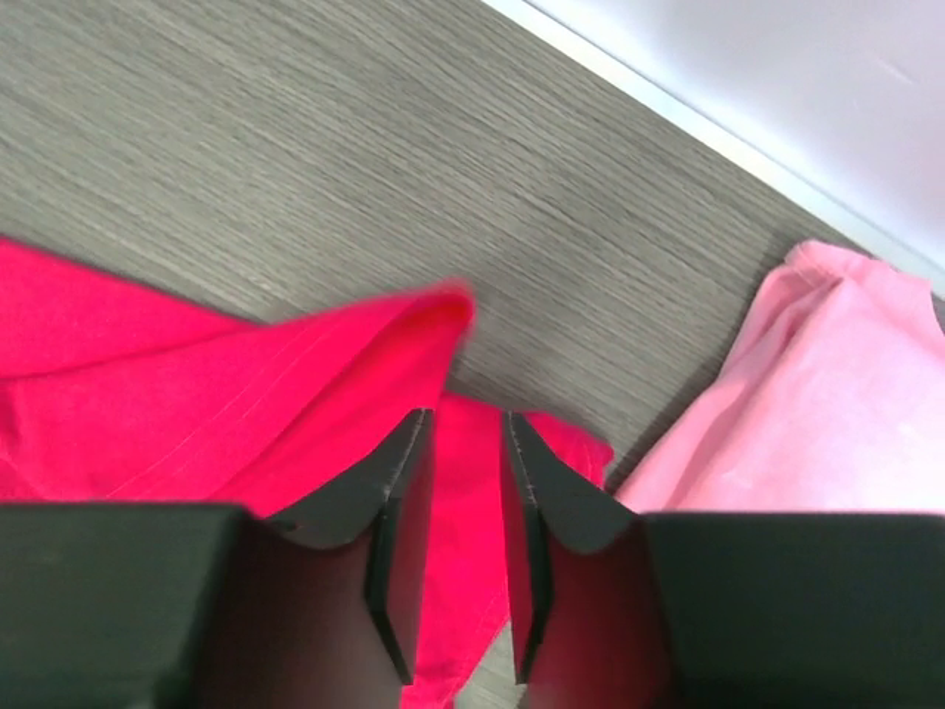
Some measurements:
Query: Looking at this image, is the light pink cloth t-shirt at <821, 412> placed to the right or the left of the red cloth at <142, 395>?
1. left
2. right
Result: 2
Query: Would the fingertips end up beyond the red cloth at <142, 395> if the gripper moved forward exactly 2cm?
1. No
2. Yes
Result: 1
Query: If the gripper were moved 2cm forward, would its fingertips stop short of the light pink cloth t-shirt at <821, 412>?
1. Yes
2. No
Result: 1
